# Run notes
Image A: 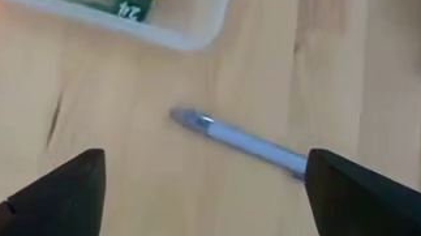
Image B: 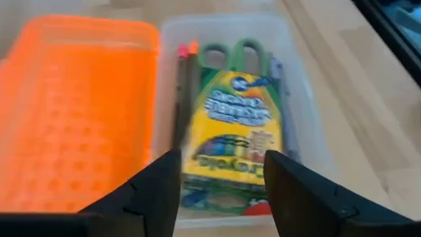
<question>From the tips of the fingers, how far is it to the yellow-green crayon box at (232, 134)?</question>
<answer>99 mm</answer>
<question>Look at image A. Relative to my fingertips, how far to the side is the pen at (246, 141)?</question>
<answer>37 mm to the right</answer>
